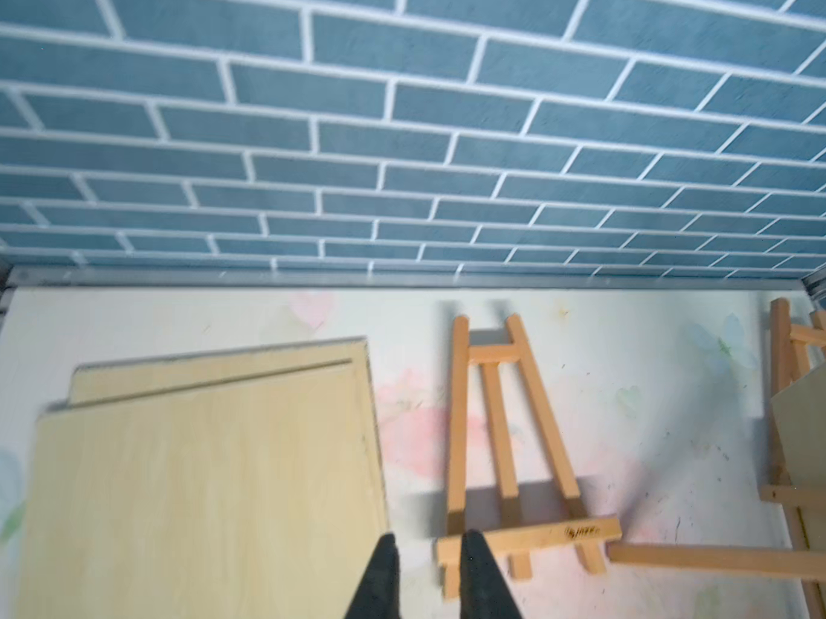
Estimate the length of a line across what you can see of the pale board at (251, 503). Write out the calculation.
True size ~ 32.1 cm
Edges: (28, 503), (383, 503)
Size in the image = 383 - 28 = 355 px
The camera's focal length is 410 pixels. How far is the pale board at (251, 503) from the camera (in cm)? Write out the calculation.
Depth = focal length * true size / size in the image = 410 * 32.1 / 355 = 37.1 cm
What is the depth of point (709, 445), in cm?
53.0
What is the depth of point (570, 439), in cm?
49.6
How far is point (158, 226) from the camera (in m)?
0.440
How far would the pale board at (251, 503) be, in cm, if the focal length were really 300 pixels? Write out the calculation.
Depth = focal length * true size / size in the image = 300 * 32.1 / 355 = 27.1 cm
